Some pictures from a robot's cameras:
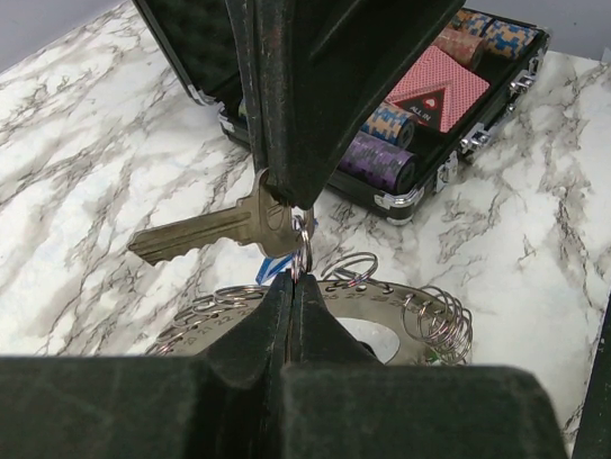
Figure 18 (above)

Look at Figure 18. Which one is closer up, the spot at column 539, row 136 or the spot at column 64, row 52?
spot at column 539, row 136
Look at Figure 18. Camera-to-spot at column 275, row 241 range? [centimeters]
12.4
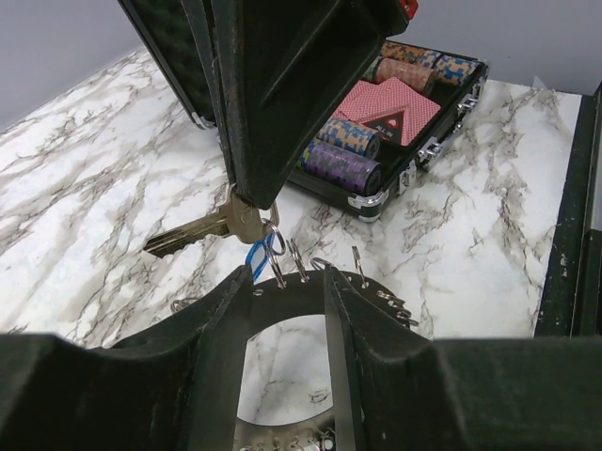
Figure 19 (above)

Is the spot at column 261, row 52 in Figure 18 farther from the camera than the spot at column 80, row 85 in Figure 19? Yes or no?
No
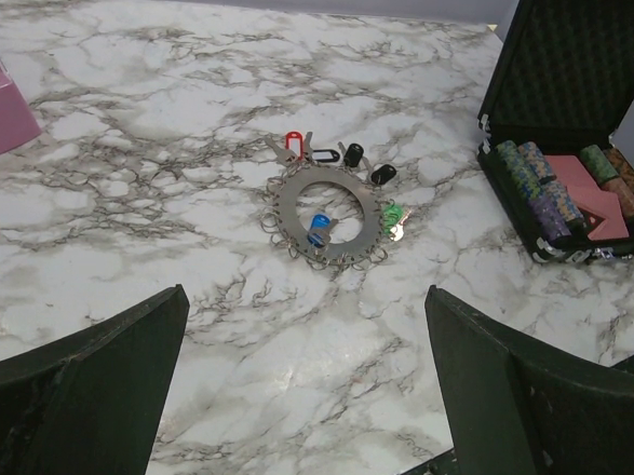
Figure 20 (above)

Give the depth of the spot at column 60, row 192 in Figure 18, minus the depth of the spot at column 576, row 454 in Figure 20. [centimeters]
35.7
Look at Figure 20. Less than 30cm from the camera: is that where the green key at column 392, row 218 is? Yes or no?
No
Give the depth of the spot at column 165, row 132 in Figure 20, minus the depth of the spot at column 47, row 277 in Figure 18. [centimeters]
15.6
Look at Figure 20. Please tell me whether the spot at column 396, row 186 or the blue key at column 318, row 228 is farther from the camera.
spot at column 396, row 186
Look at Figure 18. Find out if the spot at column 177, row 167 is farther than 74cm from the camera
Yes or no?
No
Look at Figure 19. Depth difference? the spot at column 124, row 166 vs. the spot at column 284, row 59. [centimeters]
32.6
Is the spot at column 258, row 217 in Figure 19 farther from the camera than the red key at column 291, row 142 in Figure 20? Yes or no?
No
